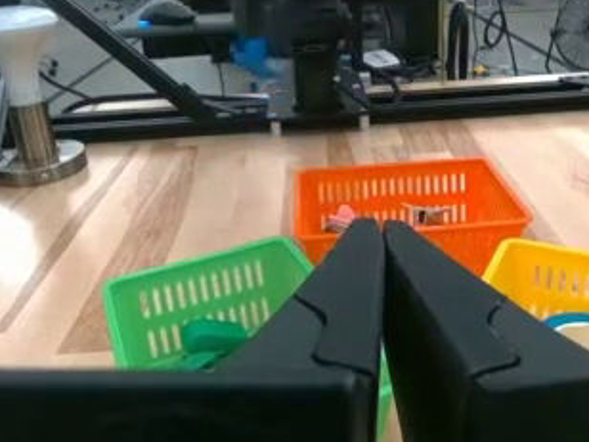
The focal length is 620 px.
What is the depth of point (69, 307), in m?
0.431
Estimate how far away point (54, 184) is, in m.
0.645
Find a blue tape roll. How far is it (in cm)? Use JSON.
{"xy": [582, 320], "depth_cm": 33.7}
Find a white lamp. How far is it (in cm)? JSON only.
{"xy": [4, 31], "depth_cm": 59.6}
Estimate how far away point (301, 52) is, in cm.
73.2
